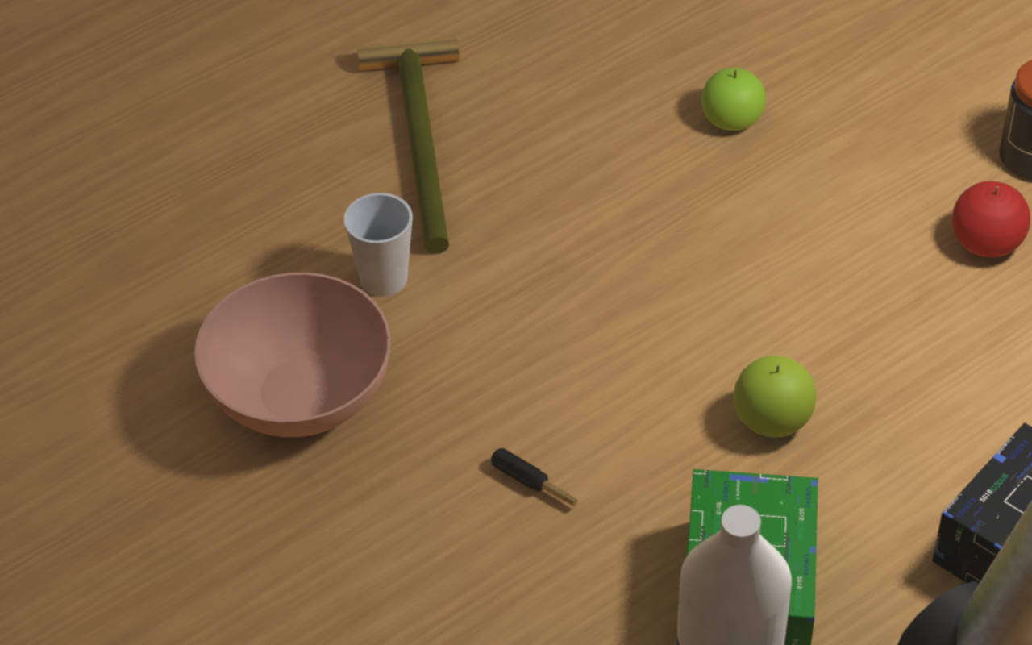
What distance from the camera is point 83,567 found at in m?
2.187

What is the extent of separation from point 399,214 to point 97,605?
1.632 feet

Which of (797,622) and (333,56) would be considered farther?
(333,56)

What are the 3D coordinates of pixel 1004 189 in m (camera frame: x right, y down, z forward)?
(0.489, -0.133, 2.381)

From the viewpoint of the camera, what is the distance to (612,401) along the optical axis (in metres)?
2.304

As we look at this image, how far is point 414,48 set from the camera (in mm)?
2600

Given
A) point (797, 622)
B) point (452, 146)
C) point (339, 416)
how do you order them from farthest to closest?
point (452, 146), point (339, 416), point (797, 622)

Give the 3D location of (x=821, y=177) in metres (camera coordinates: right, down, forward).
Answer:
(0.320, -0.152, 2.495)

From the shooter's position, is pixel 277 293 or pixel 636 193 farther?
pixel 636 193

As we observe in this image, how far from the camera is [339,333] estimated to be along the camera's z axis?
7.672 feet

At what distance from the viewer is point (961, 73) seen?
2594 mm

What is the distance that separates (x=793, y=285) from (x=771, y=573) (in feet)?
1.954

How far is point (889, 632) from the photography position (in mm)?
2125

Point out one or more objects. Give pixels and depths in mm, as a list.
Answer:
- hammer [418, 122]: 2524 mm
- cup [380, 241]: 2323 mm

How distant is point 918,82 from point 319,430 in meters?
0.803

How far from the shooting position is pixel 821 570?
2170 mm

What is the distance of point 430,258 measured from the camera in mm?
2431

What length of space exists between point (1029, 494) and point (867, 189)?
471mm
